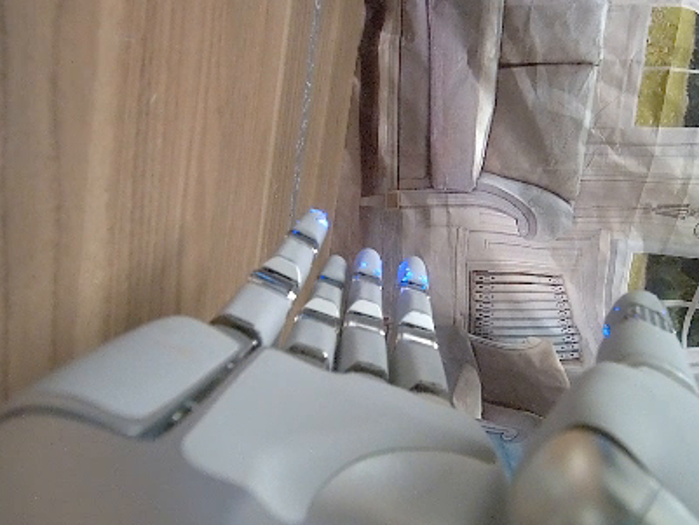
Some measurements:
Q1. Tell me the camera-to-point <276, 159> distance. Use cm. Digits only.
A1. 34.6

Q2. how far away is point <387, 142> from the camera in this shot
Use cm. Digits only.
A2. 61.8

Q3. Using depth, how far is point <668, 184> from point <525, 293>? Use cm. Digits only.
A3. 27.2

